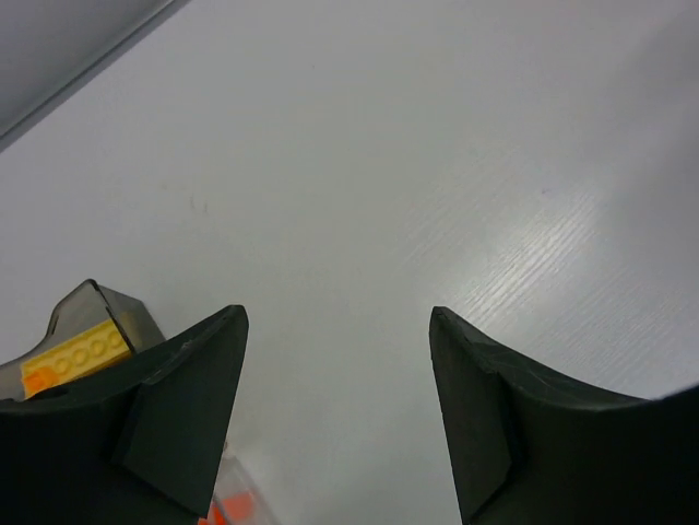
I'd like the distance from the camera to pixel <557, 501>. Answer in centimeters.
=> approx. 6.2 cm
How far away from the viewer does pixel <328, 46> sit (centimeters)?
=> approx. 43.0 cm
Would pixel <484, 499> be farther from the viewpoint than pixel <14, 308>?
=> no
